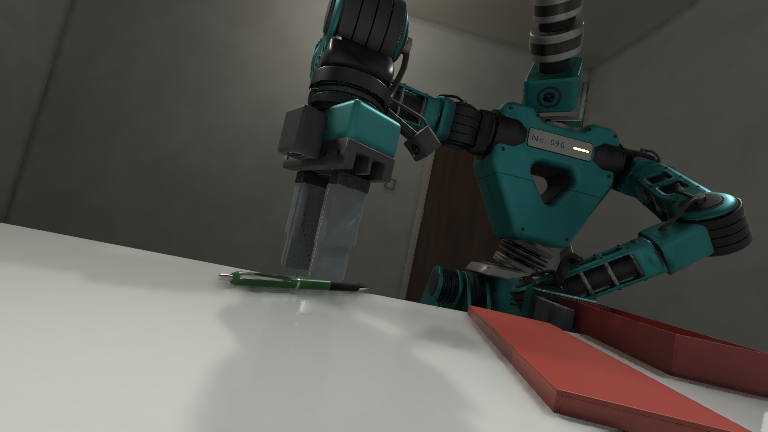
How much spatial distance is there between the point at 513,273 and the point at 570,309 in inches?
14.15

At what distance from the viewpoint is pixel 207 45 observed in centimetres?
241.6

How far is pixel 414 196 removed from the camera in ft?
8.386

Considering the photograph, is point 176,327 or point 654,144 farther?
point 654,144

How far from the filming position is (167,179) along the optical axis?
2.328 m

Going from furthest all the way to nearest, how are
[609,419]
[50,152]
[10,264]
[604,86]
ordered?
[604,86]
[50,152]
[10,264]
[609,419]

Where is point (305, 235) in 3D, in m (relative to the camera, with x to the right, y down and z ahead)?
(-0.069, 0.017, 0.279)

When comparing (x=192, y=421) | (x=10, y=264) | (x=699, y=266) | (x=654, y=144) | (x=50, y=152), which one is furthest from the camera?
(x=50, y=152)

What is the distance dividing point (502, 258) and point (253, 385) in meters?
0.729

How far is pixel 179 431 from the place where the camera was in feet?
0.237

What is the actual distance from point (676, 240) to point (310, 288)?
0.555 meters

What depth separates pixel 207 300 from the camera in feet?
0.576

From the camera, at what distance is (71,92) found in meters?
2.278

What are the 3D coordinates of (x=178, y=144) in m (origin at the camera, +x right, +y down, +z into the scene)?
(-1.516, -0.528, 2.351)

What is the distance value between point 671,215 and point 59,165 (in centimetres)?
326.9

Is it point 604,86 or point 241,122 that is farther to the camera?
point 604,86

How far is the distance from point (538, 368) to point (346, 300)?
0.147 metres

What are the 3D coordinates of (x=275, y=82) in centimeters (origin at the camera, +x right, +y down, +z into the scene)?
(-84.0, -103.3, 246.5)

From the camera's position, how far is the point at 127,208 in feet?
7.491

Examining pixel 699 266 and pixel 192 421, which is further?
pixel 699 266

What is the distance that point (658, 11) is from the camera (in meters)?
2.113

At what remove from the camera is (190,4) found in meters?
2.416

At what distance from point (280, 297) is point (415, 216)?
7.674 ft
